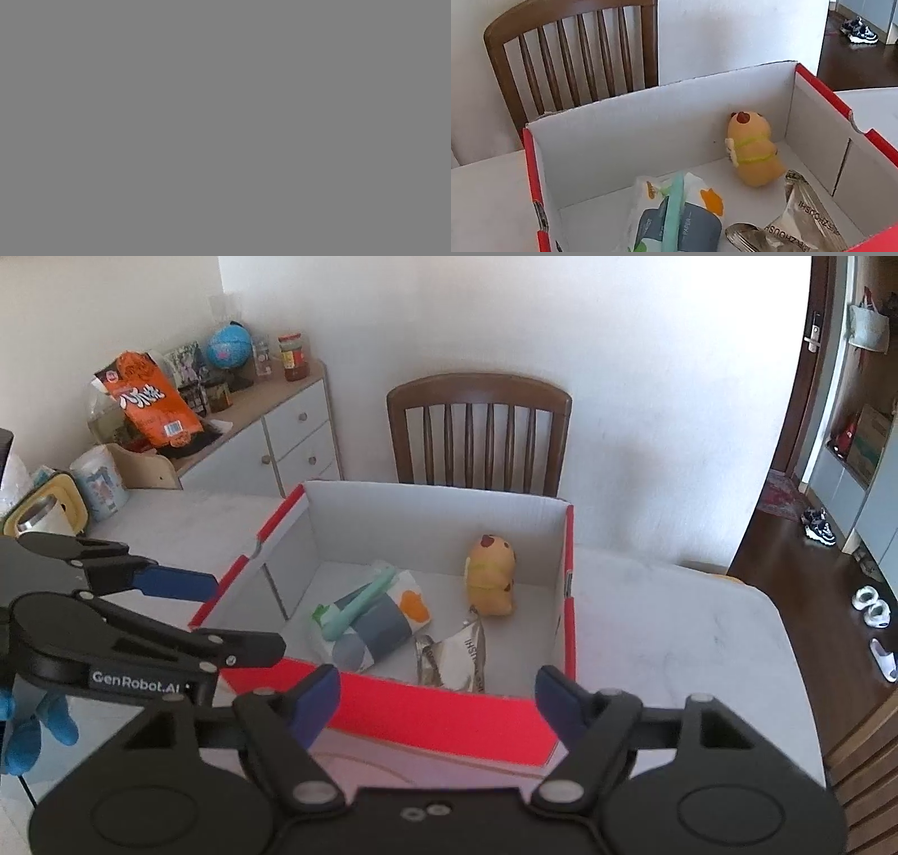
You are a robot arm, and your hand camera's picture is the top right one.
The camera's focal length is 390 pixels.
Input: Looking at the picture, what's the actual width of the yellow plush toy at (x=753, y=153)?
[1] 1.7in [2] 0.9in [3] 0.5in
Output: 1
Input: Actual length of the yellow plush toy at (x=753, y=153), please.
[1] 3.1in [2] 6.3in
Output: 1
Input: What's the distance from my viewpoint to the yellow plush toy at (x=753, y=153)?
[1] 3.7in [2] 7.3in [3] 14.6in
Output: 3
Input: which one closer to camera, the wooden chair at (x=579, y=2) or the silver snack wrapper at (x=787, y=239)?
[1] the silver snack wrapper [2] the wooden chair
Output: 1
